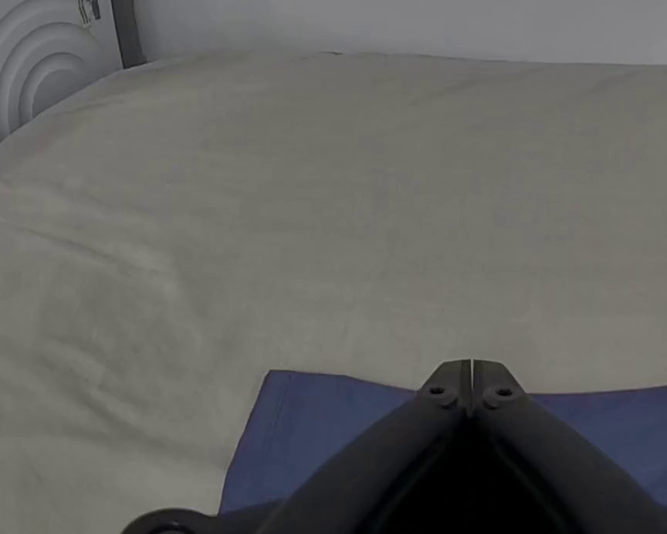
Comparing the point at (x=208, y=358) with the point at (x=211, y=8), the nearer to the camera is the point at (x=208, y=358).
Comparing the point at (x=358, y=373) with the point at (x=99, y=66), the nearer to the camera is the point at (x=358, y=373).
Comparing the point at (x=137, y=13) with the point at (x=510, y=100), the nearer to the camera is the point at (x=510, y=100).
